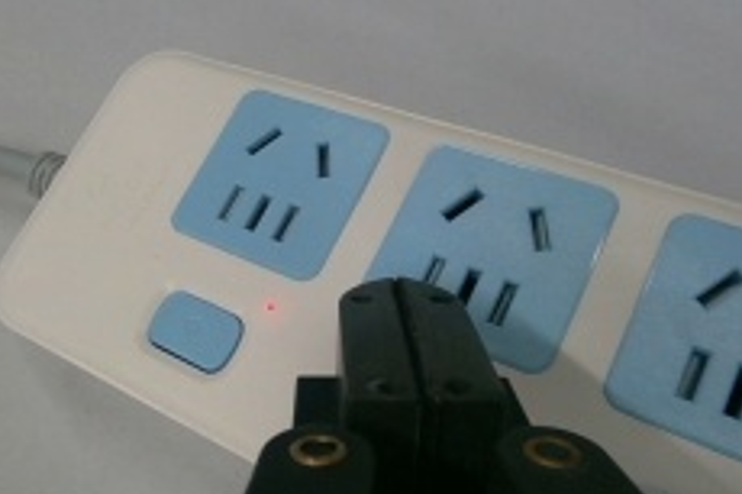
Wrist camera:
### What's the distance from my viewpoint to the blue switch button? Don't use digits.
one hundred twenty-seven millimetres

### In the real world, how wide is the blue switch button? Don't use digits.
eleven millimetres

